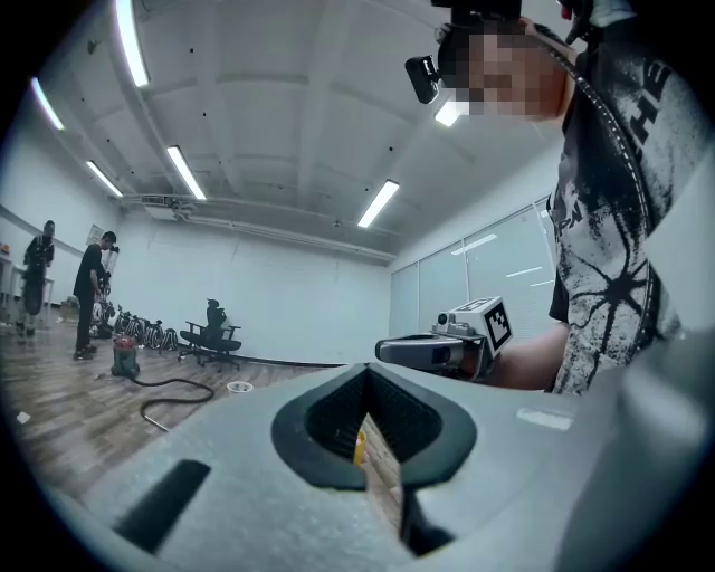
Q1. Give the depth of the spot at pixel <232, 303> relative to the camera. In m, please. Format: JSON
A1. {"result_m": 3.13}

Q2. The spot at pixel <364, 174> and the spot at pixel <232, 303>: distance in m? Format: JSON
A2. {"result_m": 3.80}

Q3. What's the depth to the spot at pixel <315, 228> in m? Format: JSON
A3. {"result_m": 3.85}

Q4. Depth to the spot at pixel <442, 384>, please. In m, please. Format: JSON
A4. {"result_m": 0.08}

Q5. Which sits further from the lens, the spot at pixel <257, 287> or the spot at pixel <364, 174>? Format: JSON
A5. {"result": "spot at pixel <257, 287>"}

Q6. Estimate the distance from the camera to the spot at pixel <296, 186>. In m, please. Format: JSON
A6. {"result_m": 3.27}

